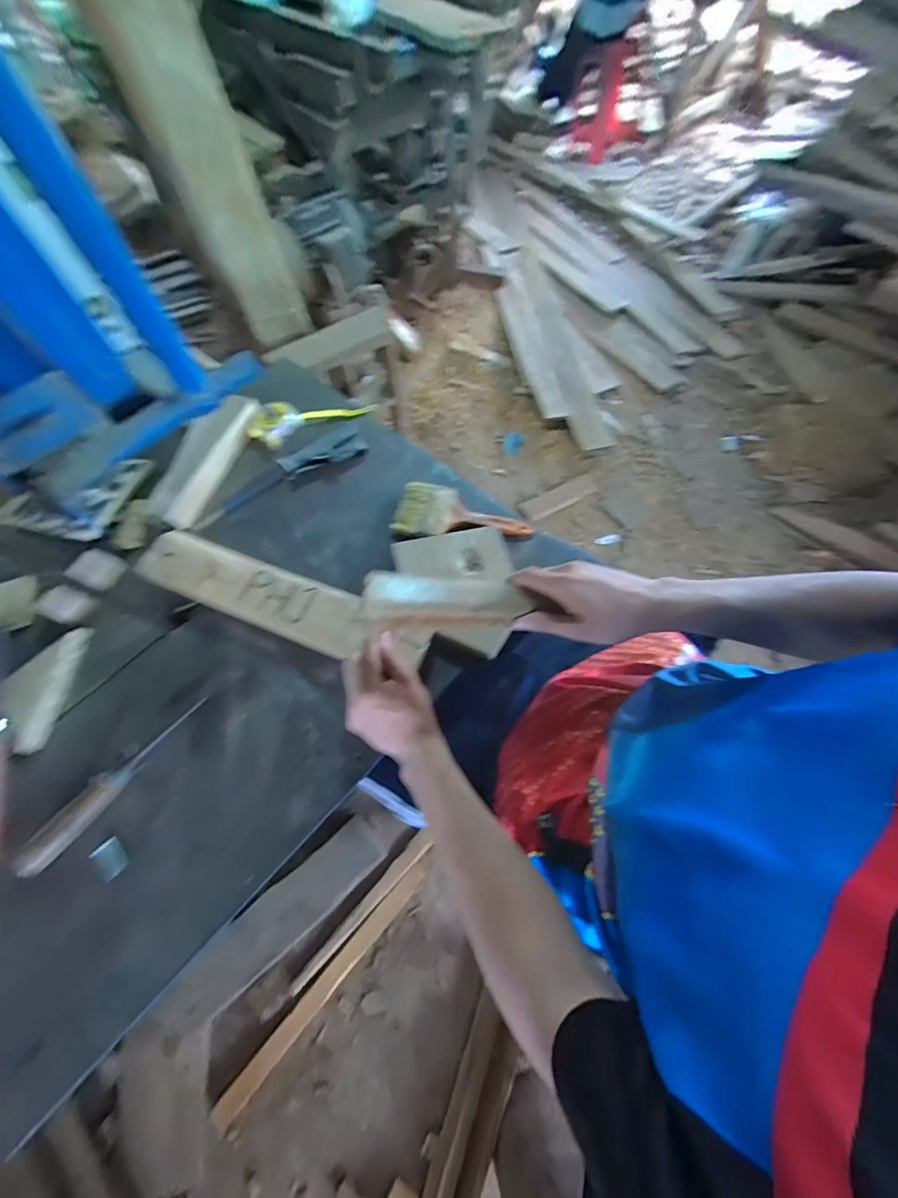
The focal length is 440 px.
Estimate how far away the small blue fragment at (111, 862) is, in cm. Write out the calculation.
Edges: (100, 844), (120, 874)
Real size across the view ≈ 3.8 cm
Size in the image = √((120 - 100)² + (874 - 844)²) = 36 px
Distance from the camera = focal length × real size / size in the image = 440 × 3.8 / 36 = 46.4 cm
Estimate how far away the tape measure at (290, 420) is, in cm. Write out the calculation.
Edges: (265, 447), (374, 405)
Real size across the view ≈ 19.3 cm
Size in the image = √((374 - 265)² + (447 - 405)²) = 117 px
Distance from the camera = focal length × real size / size in the image = 440 × 19.3 / 117 = 72.6 cm
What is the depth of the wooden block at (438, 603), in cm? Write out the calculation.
Edges: (362, 601), (531, 602)
Real size across the view ≈ 17.3 cm
Size in the image = √((531 - 362)² + (602 - 601)²) = 169 px
Distance from the camera = focal length × real size / size in the image = 440 × 17.3 / 169 = 45.0 cm
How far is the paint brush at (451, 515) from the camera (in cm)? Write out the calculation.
Edges: (390, 526), (531, 527)
Real size across the view ≈ 20.2 cm
Size in the image = √((531 - 390)² + (527 - 526)²) = 141 px
Distance from the camera = focal length × real size / size in the image = 440 × 20.2 / 141 = 63.0 cm
